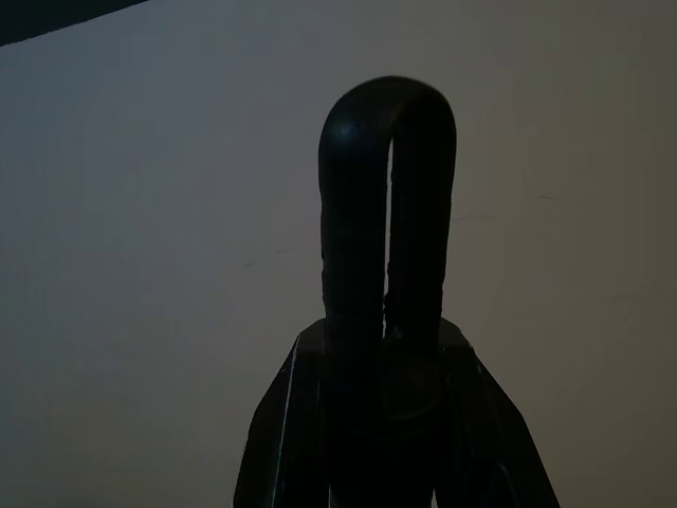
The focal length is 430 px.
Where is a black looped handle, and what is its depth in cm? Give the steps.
Position in the image: (421, 230)
Edge pixels: (322, 218), (449, 218)
Size in pixels = 449 - 322 = 127 px
Physical size: about 2.0 cm
Distance from the camera = focal length * physical size / size in pixels = 430 * 2.0 / 127 = 6.8 cm
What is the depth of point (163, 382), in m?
0.382
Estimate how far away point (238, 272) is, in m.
0.343
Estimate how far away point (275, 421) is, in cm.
6.6
